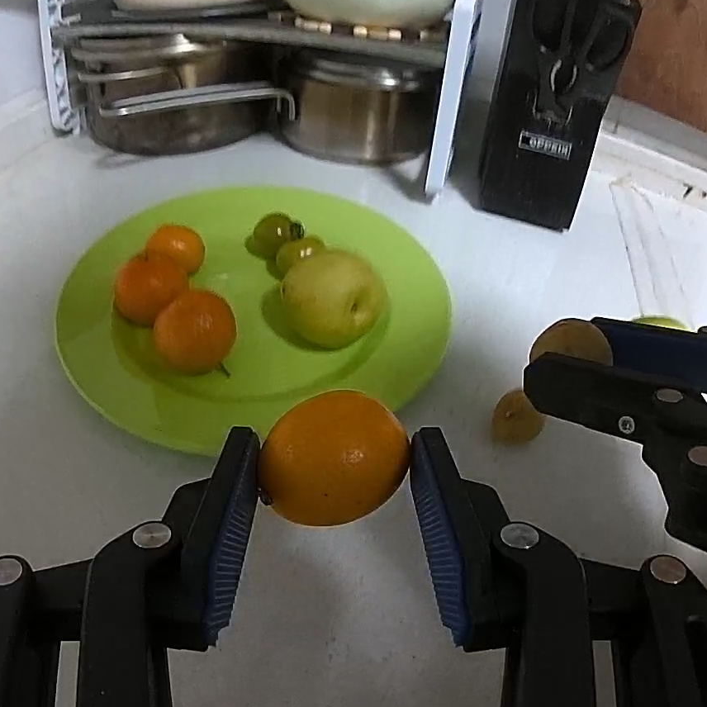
Input: I need the width of the yellow fruit at (333, 460). I need it in inches. Leave out the unit.
Output: 1.4
Input: Between the green plate and the black knife block at (567, 43), which is at greater depth?
Output: black knife block
Input: If you stretched a string from the yellow fruit at (333, 460) straight to the black knife block at (567, 43), how long would it be, in inches? Leave out the unit.
Output: 12.8
